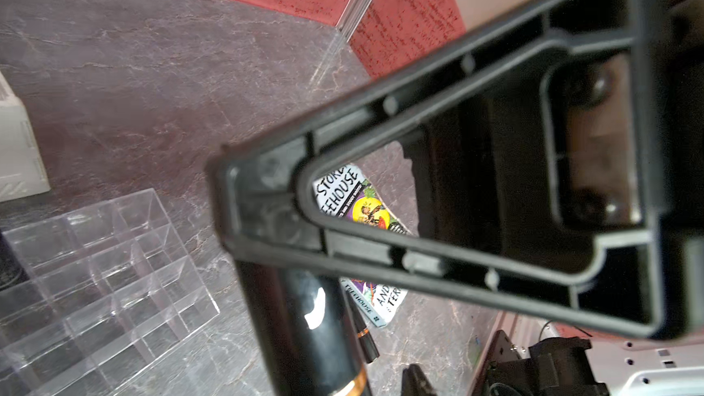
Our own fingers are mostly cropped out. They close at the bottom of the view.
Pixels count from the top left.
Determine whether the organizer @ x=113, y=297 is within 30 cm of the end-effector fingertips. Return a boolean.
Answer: True
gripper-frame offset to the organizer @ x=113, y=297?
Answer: 18.8 cm to the left; 5.3 cm down; 10.0 cm forward
